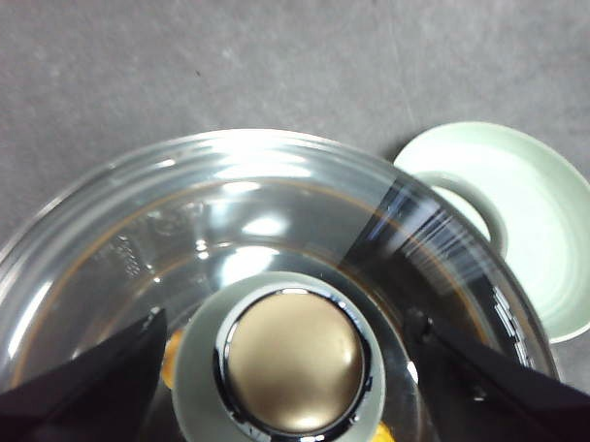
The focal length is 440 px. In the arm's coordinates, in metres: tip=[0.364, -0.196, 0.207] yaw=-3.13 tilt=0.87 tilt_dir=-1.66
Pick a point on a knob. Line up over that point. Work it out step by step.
Knob: at (297, 363)
Where the gripper would land: (286, 322)
Gap right in the image ≈ 0.003 m
Gap up in the image ≈ -0.013 m
Image right, in the arm's axes = (cos(yaw), sin(yaw)) = (cos(-3.13), sin(-3.13)) = (-1.000, -0.012)
Image up, in the arm's axes = (-sin(yaw), cos(yaw)) = (0.012, -1.000)
Move = gap right × image right + gap up × image up = 0.003 × (-1.000, -0.012) + (-0.013) × (0.012, -1.000) = (-0.003, 0.013) m
Target = tip + move = (0.364, -0.196) + (-0.003, 0.013) = (0.361, -0.183) m
Distance to move = √((-0.003)² + 0.013²) = 0.013 m
Lined up to begin with (within 0.02 m)? 0.013 < 0.02, so yes
